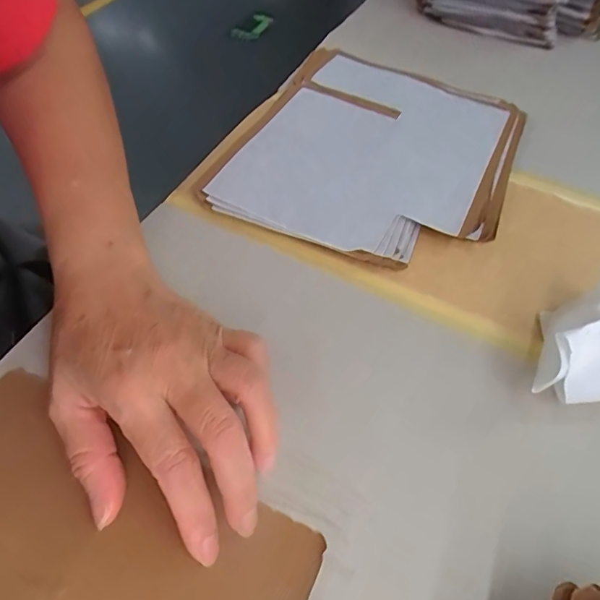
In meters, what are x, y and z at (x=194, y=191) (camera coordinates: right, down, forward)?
(-0.077, -0.079, 0.349)

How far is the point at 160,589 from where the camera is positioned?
212 mm

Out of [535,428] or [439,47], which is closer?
[535,428]

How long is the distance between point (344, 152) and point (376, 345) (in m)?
0.166

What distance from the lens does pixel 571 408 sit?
0.274 meters

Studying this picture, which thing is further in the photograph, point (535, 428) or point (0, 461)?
point (535, 428)

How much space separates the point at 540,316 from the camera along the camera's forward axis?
31.6cm

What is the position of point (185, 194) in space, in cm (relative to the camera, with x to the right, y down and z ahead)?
(-8.4, -7.7, 35.1)

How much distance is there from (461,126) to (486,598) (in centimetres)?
34.6

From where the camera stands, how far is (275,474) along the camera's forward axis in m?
0.245

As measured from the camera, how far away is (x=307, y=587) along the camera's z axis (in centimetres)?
21.7

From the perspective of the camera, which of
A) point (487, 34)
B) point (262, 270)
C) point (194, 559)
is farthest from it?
point (487, 34)

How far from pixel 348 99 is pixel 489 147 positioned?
5.12 inches

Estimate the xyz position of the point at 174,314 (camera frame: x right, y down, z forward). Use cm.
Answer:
(-6.6, 0.8, 25.1)

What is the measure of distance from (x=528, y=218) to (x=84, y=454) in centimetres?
34.1

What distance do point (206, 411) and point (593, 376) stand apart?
8.71 inches

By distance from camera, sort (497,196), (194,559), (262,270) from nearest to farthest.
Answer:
(194,559) → (262,270) → (497,196)

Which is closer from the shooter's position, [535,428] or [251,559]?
[251,559]

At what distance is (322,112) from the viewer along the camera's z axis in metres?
0.409

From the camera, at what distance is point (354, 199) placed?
35.3cm

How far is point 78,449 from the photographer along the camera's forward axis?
226 mm

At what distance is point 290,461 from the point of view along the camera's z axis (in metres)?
0.250

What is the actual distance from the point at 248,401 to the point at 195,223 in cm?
16.8
